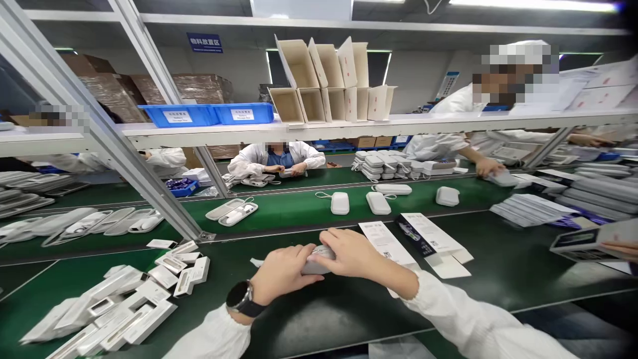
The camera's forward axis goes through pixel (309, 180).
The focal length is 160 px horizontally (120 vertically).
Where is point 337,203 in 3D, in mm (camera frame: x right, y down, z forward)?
(132, 146, 727)

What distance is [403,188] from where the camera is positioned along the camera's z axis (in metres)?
0.863

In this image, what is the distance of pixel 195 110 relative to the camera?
1.155 feet

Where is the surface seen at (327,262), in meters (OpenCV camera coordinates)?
(0.034, 0.210, 0.298)

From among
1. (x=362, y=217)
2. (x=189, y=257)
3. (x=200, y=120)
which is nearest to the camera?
(x=200, y=120)

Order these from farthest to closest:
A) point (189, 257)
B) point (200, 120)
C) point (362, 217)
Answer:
point (362, 217)
point (189, 257)
point (200, 120)

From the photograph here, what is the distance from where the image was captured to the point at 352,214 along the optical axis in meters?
0.705

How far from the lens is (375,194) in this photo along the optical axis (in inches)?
31.28

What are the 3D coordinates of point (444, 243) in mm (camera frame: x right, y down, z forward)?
(435, 273, 500)

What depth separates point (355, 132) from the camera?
0.415m

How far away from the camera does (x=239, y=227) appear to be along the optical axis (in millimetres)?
651

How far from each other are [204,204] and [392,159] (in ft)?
3.723

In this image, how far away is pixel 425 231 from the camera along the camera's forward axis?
0.536 meters

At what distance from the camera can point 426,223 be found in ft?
1.885

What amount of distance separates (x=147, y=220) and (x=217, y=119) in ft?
2.279

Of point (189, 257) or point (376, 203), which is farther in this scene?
point (376, 203)

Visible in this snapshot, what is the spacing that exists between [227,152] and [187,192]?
7.588 feet

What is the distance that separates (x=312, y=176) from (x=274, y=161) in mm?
350

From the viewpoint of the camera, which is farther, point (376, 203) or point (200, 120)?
point (376, 203)

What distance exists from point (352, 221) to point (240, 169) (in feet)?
2.342

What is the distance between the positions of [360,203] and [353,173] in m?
0.471

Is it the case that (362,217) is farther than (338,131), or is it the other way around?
(362,217)

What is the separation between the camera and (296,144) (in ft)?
3.466
